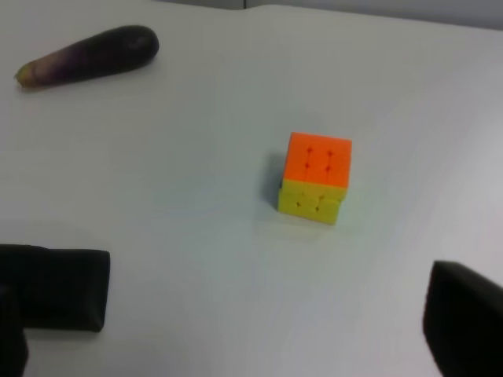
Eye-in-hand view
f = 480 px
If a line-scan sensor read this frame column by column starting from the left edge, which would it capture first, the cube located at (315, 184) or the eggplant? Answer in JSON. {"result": "the eggplant"}
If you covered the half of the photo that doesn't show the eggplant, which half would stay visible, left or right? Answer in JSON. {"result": "left"}
